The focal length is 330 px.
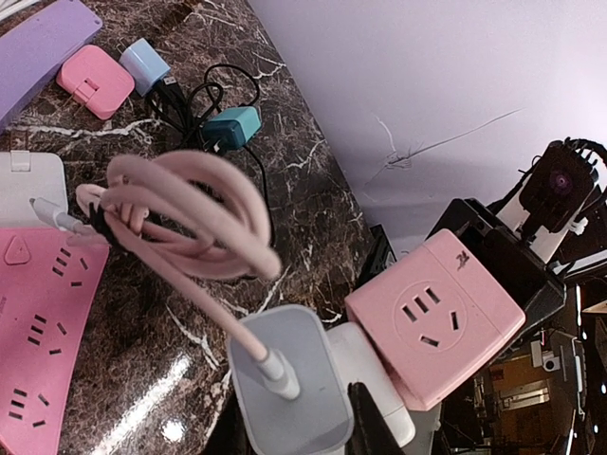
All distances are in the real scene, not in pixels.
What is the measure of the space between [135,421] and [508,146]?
0.740 metres

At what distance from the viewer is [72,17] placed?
0.618ft

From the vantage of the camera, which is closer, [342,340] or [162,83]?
[342,340]

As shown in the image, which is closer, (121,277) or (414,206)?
(121,277)

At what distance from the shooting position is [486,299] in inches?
4.65

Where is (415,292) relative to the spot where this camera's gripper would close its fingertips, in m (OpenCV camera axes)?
(0.048, -0.027, 0.036)

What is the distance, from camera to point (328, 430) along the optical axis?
0.070 metres

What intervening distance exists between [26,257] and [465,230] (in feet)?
0.848

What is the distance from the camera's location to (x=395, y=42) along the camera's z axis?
564 millimetres

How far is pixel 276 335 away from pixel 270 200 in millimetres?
330

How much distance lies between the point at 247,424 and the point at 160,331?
183mm

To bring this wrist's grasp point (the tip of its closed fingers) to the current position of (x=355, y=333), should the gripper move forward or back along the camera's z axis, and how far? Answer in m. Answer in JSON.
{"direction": "forward", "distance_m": 0.038}

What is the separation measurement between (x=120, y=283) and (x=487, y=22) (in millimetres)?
723

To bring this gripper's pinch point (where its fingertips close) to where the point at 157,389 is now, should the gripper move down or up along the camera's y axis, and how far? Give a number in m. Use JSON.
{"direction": "down", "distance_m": 0.064}

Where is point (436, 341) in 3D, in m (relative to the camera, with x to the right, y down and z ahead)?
(0.056, 0.045, 0.116)

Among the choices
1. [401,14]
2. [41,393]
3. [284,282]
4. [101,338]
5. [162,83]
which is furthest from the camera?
[401,14]

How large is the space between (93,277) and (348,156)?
0.619m

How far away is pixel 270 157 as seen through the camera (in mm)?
438

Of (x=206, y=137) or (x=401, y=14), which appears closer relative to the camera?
(x=206, y=137)

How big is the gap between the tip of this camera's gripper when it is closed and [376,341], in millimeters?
44

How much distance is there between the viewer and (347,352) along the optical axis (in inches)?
4.94

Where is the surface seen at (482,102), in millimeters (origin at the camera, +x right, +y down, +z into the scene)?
(380, -256, 554)

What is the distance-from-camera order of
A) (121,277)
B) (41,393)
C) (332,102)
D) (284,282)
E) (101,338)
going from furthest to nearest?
1. (332,102)
2. (284,282)
3. (121,277)
4. (101,338)
5. (41,393)

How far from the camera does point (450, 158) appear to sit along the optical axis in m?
0.633

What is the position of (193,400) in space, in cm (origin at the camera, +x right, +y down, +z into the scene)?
(-8.2, 13.7, 22.6)

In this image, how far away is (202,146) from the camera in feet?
0.965

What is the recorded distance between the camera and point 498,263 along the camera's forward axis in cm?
18.1
